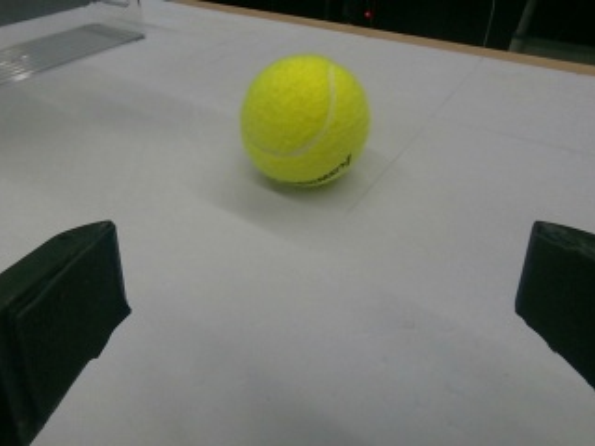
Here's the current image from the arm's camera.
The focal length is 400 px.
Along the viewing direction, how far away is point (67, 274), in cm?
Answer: 6.8
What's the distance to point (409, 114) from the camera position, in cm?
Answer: 29.2
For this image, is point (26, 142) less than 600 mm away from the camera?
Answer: Yes.
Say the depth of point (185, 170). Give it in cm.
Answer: 23.5
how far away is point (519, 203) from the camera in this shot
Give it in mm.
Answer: 215
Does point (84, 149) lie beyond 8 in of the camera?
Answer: Yes.
